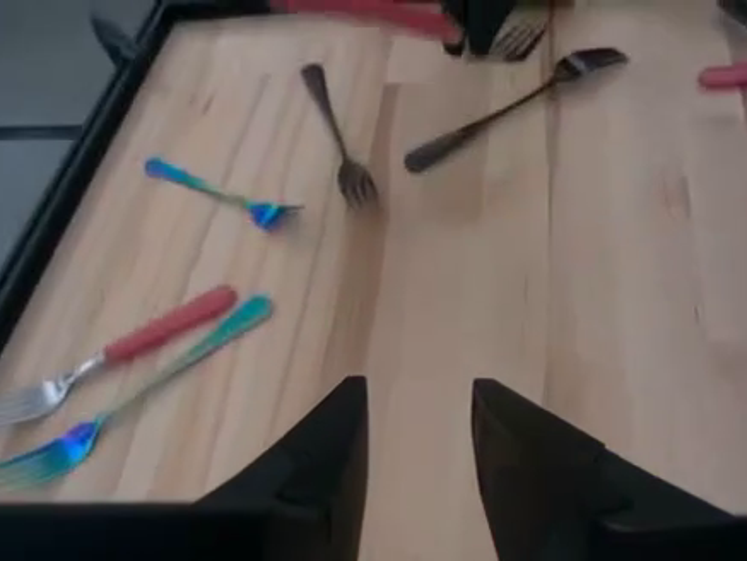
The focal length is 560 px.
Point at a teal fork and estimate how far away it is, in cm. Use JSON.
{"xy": [31, 469], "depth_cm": 34.8}
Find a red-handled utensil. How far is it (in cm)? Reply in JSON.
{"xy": [35, 401], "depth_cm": 37.3}
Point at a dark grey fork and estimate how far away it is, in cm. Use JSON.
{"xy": [354, 178], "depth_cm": 42.9}
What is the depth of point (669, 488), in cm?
6.7
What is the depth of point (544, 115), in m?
0.43
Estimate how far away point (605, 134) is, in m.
0.41
